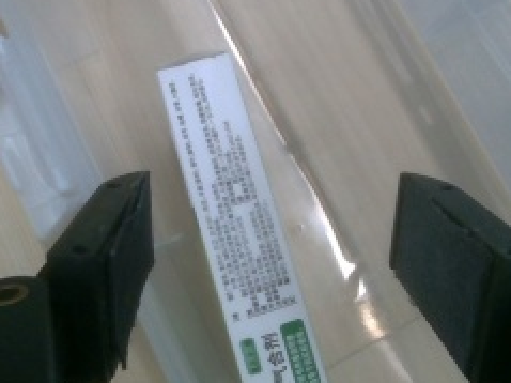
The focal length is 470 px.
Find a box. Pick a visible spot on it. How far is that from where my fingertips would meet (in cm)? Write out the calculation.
Where the fingertips would meet: pixel (266, 200), depth ≈ 11.2 cm
Box: pixel (238, 238), depth ≈ 15.4 cm
Forward = object depth − fingertip depth = 15.4 − 11.2 = 4.2 cm
Right of the fingertips ≈ -0.6 cm
Down from the fingertips ≈ 1.5 cm
Straight-line distance = √(forward² + right² + down²) = √(4.2² + (-0.6)² + 1.5²) = 4.5 cm
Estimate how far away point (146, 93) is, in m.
0.262
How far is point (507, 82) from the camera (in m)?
0.271
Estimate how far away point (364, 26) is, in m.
0.272
